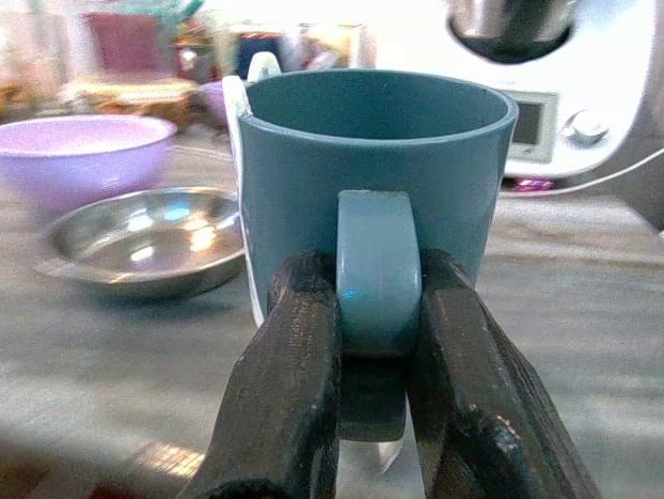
- For this image, determine the depth of the spot at <5, 240>. Use m.
- 0.394 m
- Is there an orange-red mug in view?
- no
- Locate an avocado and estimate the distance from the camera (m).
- This photo doesn't show any avocado.
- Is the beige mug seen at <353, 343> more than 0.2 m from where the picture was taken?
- I can't spot any beige mug.
- Is the teal mug seen at <372, 170> more than 0.1 m from where the picture was taken?
- no
- From this vantage point, how far off is the spot at <320, 349> in m?
- 0.061 m
